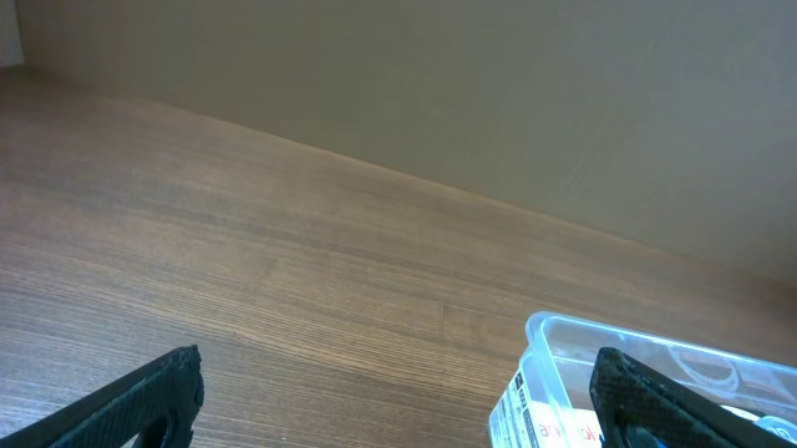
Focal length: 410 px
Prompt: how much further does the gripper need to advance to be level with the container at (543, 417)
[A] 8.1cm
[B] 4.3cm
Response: [A]

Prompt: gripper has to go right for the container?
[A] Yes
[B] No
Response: [A]

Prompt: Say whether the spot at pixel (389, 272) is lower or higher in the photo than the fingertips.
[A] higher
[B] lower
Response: [A]

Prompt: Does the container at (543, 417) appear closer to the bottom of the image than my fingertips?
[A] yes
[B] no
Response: [A]

